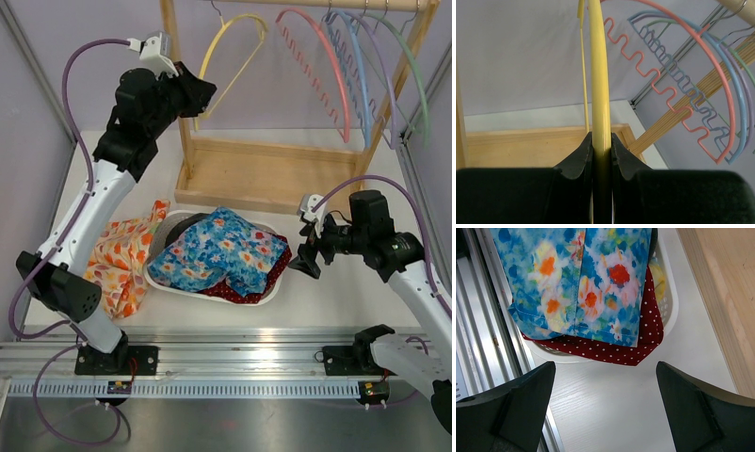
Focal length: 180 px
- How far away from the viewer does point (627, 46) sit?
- 588 mm
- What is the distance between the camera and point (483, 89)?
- 476 mm
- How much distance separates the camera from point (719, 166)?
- 714 mm
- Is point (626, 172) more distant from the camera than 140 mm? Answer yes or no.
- no
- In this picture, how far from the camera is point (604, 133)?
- 108 mm
